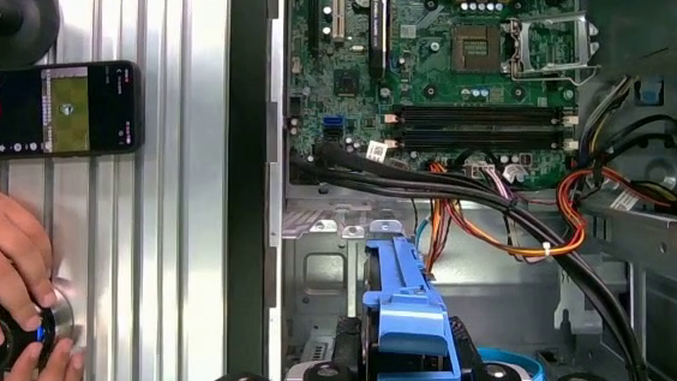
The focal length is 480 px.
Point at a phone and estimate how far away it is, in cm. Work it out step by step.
Position in the image: (78, 109)
Edge pixels: (64, 65), (68, 155)
Apparent size = √((68 − 64)² + (155 − 65)²) = 90 px
True size ≈ 7.7 cm
Distance = focal length × true size ÷ apparent size = 480 × 7.7 ÷ 90 = 41.1 cm
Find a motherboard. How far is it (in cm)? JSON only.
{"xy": [406, 77], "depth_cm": 40.3}
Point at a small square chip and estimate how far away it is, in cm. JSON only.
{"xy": [345, 77], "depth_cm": 39.9}
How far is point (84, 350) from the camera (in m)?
0.41
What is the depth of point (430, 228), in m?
0.36
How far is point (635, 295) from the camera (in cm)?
31.2
